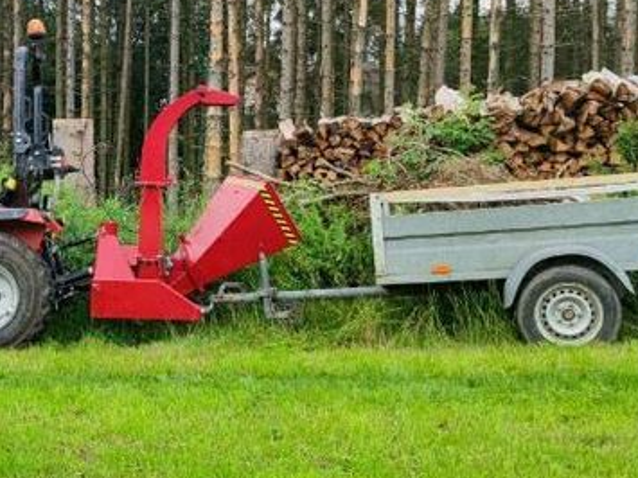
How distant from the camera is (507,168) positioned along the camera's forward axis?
9.61 metres

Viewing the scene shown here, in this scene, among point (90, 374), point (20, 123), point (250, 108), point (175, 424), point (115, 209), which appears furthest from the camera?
point (250, 108)

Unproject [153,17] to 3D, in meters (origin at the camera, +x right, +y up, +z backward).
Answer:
(-4.19, 5.68, -26.04)

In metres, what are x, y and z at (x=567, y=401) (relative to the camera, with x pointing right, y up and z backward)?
(1.11, -0.75, -5.10)

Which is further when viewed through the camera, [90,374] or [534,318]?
[534,318]

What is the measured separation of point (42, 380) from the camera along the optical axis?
5470 millimetres

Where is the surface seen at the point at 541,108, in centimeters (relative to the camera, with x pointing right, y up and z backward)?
(192, 116, -970)

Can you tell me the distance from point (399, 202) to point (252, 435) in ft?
11.5

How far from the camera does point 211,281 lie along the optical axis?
23.5 feet

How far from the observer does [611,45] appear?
23316 mm

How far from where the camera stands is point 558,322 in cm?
715

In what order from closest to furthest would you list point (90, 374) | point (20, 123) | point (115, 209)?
point (90, 374), point (20, 123), point (115, 209)

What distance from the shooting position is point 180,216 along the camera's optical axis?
9.22 meters

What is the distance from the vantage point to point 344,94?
23869mm

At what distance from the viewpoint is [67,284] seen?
7.12 meters

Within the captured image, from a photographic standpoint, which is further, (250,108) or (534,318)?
(250,108)

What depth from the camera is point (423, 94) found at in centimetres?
1531

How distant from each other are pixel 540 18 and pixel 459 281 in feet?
30.2

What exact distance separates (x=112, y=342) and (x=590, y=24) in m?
17.7

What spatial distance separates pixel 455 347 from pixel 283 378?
5.43 feet

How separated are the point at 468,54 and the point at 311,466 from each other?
12.0 m

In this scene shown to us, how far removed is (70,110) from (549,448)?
15827mm

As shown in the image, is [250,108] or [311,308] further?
[250,108]
